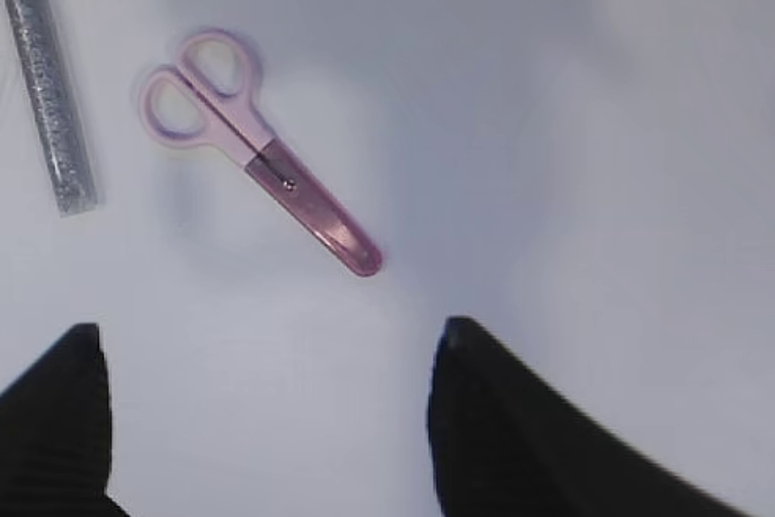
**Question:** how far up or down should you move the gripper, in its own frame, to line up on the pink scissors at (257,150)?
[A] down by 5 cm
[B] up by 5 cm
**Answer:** A

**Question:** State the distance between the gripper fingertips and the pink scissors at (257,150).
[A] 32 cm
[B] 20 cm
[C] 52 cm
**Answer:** B

